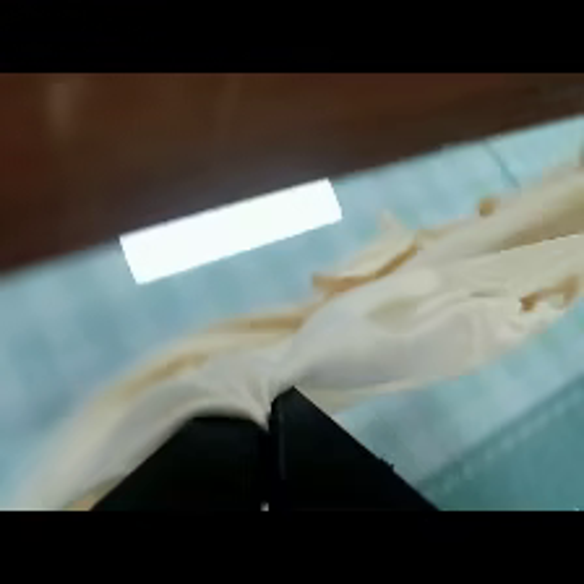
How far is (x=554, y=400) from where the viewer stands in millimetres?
787

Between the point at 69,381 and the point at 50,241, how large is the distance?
163 millimetres

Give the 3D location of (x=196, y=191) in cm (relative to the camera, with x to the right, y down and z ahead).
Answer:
(-9.3, -13.6, 77.5)

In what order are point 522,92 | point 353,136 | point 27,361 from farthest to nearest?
point 522,92 → point 353,136 → point 27,361

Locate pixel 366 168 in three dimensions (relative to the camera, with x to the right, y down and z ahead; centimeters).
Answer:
(13.5, -19.1, 89.6)

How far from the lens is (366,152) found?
91.2 cm

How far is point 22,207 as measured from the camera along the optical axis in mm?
691

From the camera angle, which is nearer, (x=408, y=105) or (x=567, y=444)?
(x=567, y=444)

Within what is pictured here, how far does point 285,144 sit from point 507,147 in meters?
0.394

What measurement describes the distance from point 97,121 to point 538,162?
696 mm

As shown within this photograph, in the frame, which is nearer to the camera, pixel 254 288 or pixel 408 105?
pixel 254 288

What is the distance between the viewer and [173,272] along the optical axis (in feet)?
2.352

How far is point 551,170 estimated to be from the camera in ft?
3.362

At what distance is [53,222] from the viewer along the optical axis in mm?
695

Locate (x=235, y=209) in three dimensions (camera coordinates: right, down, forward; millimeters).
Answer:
(-45, -116, 788)

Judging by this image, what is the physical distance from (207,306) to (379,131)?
42.2 cm

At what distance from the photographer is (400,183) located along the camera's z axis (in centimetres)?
89.5

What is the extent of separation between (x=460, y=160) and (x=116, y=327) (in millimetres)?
592

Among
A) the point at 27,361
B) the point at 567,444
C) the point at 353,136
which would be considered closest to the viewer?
the point at 27,361

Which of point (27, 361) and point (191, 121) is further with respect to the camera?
point (191, 121)

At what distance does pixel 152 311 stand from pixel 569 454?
0.519m

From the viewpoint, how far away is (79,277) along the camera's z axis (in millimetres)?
678

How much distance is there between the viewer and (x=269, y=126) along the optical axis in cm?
87.4
